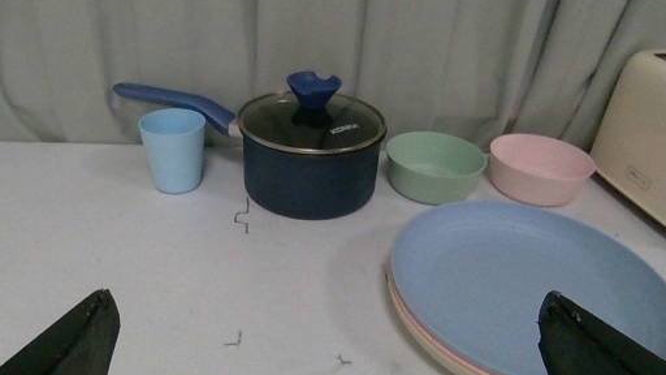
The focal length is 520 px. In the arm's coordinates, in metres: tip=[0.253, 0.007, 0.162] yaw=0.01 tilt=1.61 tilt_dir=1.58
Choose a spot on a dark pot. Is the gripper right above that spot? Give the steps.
Dark pot: pixel (310, 159)
Where the gripper would land: below the picture
Error right in the picture: about 0.039 m
Error up in the picture: about 0.406 m
Picture right, in the arm's axes = (cos(yaw), sin(yaw)) = (cos(0.01), sin(0.01)) = (1.000, 0.010)
Picture up, in the arm's axes = (-sin(yaw), cos(yaw)) = (-0.010, 1.000)
Move = error right * picture right + error up * picture up = 0.039 * (1.000, 0.010) + 0.406 * (-0.010, 1.000) = (0.035, 0.406) m
New position = tip + move = (0.253, 0.007) + (0.035, 0.406) = (0.288, 0.413) m
Distance to move = sqrt(0.035^2 + 0.406^2) = 0.408 m
Lined up (within 0.02 m)? 0.408 >= 0.02, so no
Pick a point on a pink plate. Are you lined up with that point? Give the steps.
Pink plate: pixel (440, 341)
Where the gripper would land: below the picture
Error right in the picture: about 0.127 m
Error up in the picture: about 0.211 m
Picture right, in the arm's axes = (cos(yaw), sin(yaw)) = (cos(0.01), sin(0.01)) = (1.000, 0.010)
Picture up, in the arm's axes = (-sin(yaw), cos(yaw)) = (-0.010, 1.000)
Move = error right * picture right + error up * picture up = 0.127 * (1.000, 0.010) + 0.211 * (-0.010, 1.000) = (0.125, 0.212) m
New position = tip + move = (0.253, 0.007) + (0.125, 0.212) = (0.378, 0.219) m
Distance to move = sqrt(0.125^2 + 0.212^2) = 0.246 m
Lined up (within 0.02 m)? 0.246 >= 0.02, so no
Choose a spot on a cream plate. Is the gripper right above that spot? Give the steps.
Cream plate: pixel (466, 374)
Where the gripper would land: below the picture
Error right in the picture: about 0.143 m
Error up in the picture: about 0.190 m
Picture right, in the arm's axes = (cos(yaw), sin(yaw)) = (cos(0.01), sin(0.01)) = (1.000, 0.010)
Picture up, in the arm's axes = (-sin(yaw), cos(yaw)) = (-0.010, 1.000)
Move = error right * picture right + error up * picture up = 0.143 * (1.000, 0.010) + 0.190 * (-0.010, 1.000) = (0.141, 0.191) m
New position = tip + move = (0.253, 0.007) + (0.141, 0.191) = (0.394, 0.198) m
Distance to move = sqrt(0.141^2 + 0.191^2) = 0.237 m
Lined up (within 0.02 m)? 0.237 >= 0.02, so no
